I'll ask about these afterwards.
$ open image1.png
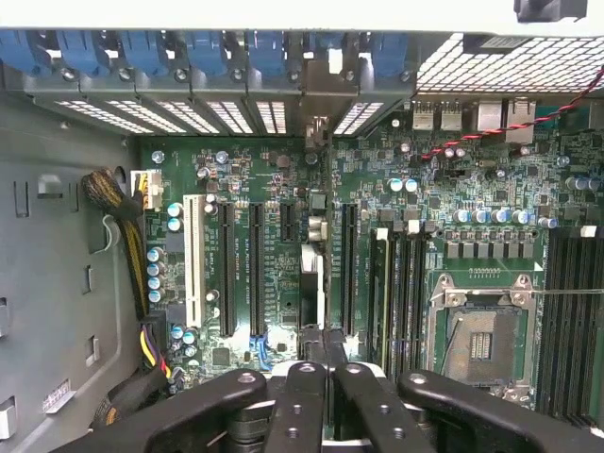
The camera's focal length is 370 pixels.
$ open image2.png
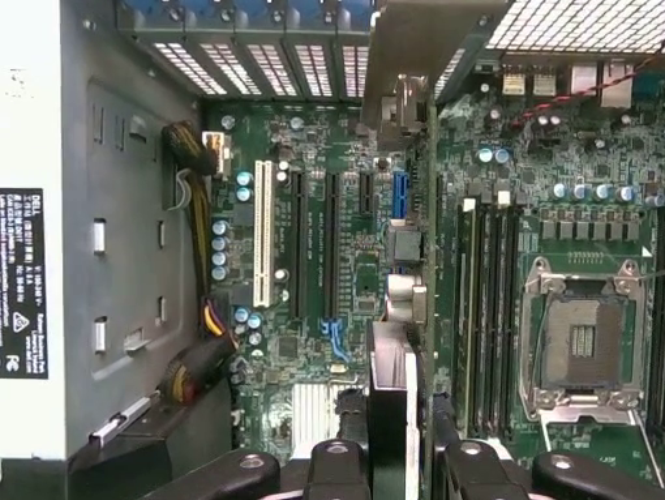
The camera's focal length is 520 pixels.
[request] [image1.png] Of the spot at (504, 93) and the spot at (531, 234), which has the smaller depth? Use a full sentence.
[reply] Comparing how far the spot at (504, 93) and the spot at (531, 234) are from the camera, the nearer is the spot at (504, 93).
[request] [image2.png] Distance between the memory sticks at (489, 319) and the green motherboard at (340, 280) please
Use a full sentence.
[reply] The direct distance between the memory sticks at (489, 319) and the green motherboard at (340, 280) works out to 9.3 cm.
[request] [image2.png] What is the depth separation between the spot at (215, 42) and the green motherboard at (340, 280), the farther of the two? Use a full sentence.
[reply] The extra depth of the green motherboard at (340, 280) over the spot at (215, 42) is 9.4 cm.
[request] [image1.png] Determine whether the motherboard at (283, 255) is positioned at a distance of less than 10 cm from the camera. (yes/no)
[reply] no
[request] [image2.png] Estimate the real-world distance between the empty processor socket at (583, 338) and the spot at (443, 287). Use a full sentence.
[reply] The 3D distance between the empty processor socket at (583, 338) and the spot at (443, 287) comes to 9.2 cm.
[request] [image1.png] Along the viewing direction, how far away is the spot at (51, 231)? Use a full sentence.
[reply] The spot at (51, 231) has a depth from the camera of 16.1 cm.
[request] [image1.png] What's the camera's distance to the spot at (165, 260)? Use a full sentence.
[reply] The distance between the lens and the spot at (165, 260) is 24.5 cm.
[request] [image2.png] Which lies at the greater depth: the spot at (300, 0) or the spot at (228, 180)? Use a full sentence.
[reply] Seen from the camera, of the spot at (300, 0) and the spot at (228, 180) the further one is the spot at (228, 180).
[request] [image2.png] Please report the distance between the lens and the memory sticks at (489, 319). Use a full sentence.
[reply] The distance between the camera and the memory sticks at (489, 319) comes out to 30.6 cm.
